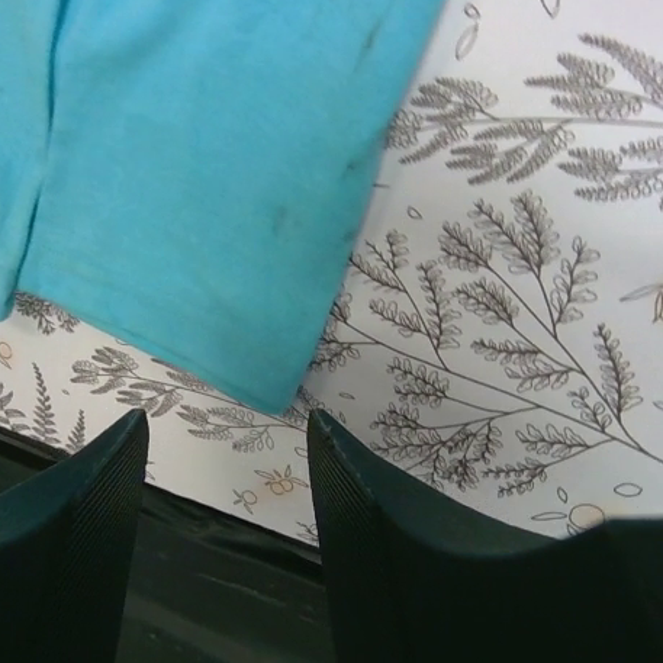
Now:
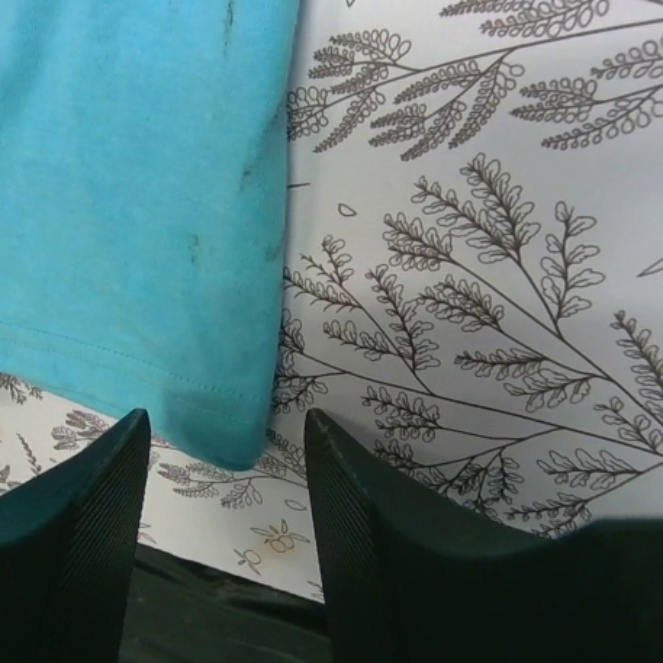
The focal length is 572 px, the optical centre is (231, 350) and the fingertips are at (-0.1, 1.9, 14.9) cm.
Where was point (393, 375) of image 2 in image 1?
[419, 350]
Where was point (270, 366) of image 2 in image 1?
[319, 329]
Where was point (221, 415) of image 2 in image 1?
[263, 366]
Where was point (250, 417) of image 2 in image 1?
[290, 370]
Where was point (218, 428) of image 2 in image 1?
[257, 376]
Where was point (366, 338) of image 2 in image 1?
[403, 317]
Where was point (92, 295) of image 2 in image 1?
[165, 243]
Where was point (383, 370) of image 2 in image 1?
[411, 345]
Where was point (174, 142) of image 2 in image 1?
[286, 130]
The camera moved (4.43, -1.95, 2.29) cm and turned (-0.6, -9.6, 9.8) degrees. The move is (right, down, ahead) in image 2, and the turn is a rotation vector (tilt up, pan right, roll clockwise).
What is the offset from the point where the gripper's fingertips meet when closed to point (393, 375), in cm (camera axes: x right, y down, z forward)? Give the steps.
Match in image 1: (419, 350)
Lens distortion: small
With the camera's turn undone = (419, 350) rotated by (0.6, 9.6, -9.8) degrees = (529, 301)
Shift in x = 529 - 393 = 136 px
Pixels from centre = 529 - 231 = 298 px
Depth = (focal length × move right - pixels from centre × move ahead) / shift = (572 × 4.43 - 298 × 2.29) / 136 = (2533.96 - 682.42) / 136 = 1851.54 / 136 = 13.6 cm
Right of the camera = (x - centre x) × depth / focal length = (393 - 231) × 13.6 / 572 = 3.9 cm
Down from the camera = (y - centre y) × depth / focal length = (375 - 350) × 13.6 / 572 = 0.6 cm
Offset = (right, down, depth) - fingertips = (3.9, 0.6, 13.6) - (-0.1, 1.9, 14.9) = (4.0, -1.3, -1.3) cm
Between the fingers? no
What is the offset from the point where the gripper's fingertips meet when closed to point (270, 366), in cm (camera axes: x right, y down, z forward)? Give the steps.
Match in image 1: (319, 329)
Lens distortion: small
With the camera's turn undone = (319, 329) rotated by (0.6, 9.6, -9.8) degrees = (415, 298)
Shift in x = 415 - 270 = 145 px
Pixels from centre = 415 - 231 = 184 px
Depth = (focal length × move right - pixels from centre × move ahead) / shift = (572 × 4.43 - 184 × 2.29) / 145 = (2533.96 - 421.36) / 145 = 2112.6 / 145 = 14.6 cm
Right of the camera = (x - centre x) × depth / focal length = (270 - 231) × 14.6 / 572 = 1.0 cm
Down from the camera = (y - centre y) × depth / focal length = (366 - 350) × 14.6 / 572 = 0.4 cm
Offset = (right, down, depth) - fingertips = (1.0, 0.4, 14.6) - (-0.1, 1.9, 14.9) = (1.1, -1.5, -0.3) cm
Between the fingers? maybe
